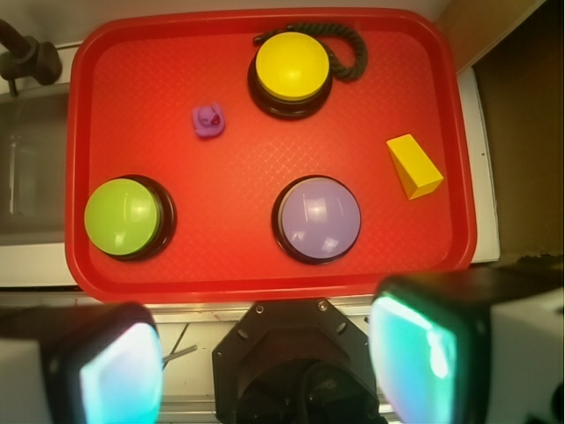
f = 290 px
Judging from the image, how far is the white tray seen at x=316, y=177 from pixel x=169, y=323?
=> I'd need a view that shows the white tray, and this one doesn't.
Locate the purple button and estimate the distance from the camera (mm).
=> x=317, y=217, 272 millimetres
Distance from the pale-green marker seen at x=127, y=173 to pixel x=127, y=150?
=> There isn't a pale-green marker in this view.
I'd like to know the distance between the tray seen at x=266, y=278 and pixel x=195, y=50.
=> 258 millimetres
